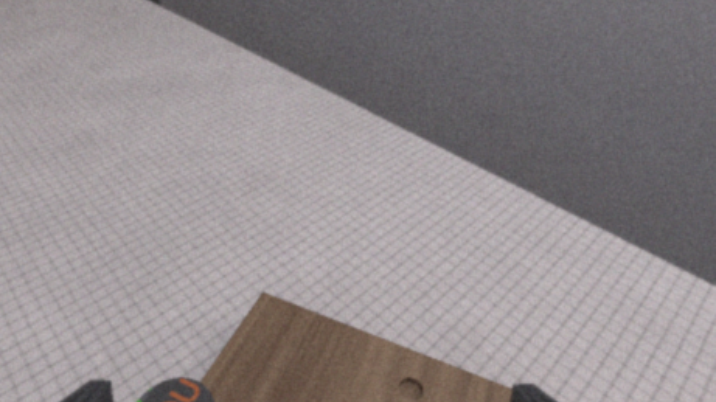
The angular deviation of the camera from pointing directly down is 51°.
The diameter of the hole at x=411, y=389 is 1 cm.
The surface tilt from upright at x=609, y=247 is 90°.
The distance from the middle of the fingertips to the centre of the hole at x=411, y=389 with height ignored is 6 cm.
